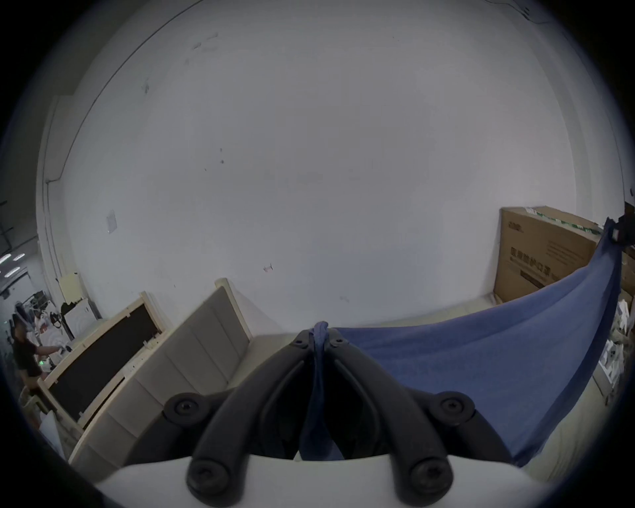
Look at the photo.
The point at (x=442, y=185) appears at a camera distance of 68.1 cm.
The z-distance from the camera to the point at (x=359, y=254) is 82.0 cm.
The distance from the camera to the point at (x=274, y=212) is 79.2 cm.
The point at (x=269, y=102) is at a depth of 62.9 cm.
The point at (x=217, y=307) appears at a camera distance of 78.6 cm.
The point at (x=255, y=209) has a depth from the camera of 79.5 cm.
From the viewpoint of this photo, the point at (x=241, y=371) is 75.3 cm away.
